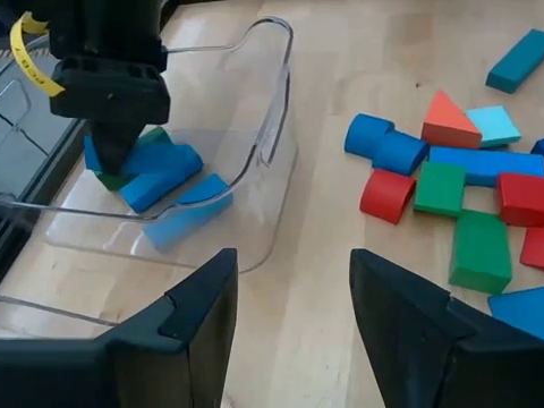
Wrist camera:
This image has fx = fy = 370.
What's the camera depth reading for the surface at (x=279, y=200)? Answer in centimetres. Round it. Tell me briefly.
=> Its depth is about 30cm.
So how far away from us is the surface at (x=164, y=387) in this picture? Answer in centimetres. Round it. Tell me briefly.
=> Estimated at 5cm.
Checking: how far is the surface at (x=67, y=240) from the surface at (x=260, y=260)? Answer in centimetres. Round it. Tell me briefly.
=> Straight line: 18cm.
